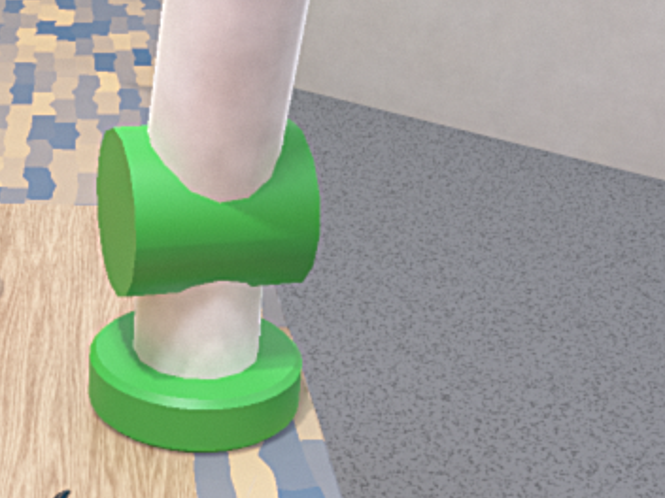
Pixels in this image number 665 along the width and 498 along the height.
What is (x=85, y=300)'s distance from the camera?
3.120 feet

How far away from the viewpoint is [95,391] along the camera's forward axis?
0.808m

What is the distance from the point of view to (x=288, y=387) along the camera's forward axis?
0.808 m

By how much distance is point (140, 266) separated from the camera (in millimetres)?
742
